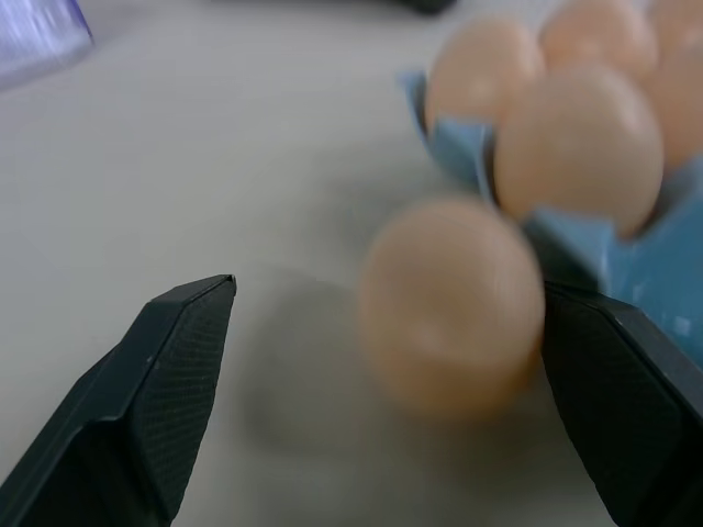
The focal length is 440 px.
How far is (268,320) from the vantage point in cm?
11.2

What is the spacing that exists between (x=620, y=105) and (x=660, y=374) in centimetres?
6.1

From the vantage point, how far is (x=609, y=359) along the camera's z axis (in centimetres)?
6.9

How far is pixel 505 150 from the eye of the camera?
103 millimetres

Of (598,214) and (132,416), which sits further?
(598,214)

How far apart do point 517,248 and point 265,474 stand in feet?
0.218

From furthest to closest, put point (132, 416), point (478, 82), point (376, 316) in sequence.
point (478, 82)
point (376, 316)
point (132, 416)

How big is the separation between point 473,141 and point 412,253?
45mm

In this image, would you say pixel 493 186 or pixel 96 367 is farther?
pixel 493 186

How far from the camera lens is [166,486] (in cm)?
6.5

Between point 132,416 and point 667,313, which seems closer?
point 132,416

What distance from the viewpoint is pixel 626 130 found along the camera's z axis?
90 millimetres

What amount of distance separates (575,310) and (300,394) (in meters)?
0.060

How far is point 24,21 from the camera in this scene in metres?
0.233

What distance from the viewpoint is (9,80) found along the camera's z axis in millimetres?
232

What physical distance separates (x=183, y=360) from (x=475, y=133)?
0.283 ft

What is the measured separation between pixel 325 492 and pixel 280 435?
15 mm

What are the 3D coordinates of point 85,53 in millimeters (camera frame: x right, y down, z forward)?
(-160, -128, 256)

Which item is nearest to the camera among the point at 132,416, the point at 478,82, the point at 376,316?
the point at 132,416

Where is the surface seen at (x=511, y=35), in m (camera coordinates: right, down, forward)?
(0.046, -0.067, 0.124)

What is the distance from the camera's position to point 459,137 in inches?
4.37

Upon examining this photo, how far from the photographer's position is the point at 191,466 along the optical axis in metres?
0.073

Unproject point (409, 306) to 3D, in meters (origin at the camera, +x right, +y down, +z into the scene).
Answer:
(0.010, 0.008, 0.079)
